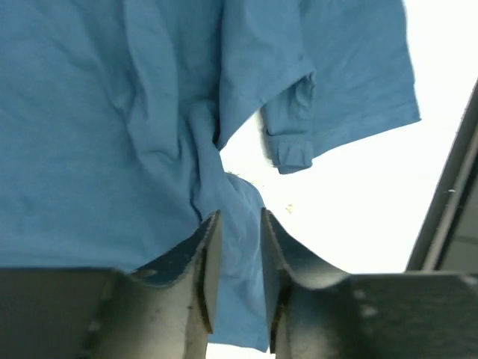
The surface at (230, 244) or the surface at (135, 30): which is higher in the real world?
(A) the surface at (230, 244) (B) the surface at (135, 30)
A
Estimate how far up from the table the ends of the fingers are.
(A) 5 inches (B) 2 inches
A
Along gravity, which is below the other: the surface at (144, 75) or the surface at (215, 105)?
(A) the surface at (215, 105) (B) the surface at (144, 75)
A
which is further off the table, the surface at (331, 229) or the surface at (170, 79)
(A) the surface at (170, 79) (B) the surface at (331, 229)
A
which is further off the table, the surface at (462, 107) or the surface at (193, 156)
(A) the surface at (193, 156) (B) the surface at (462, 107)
A
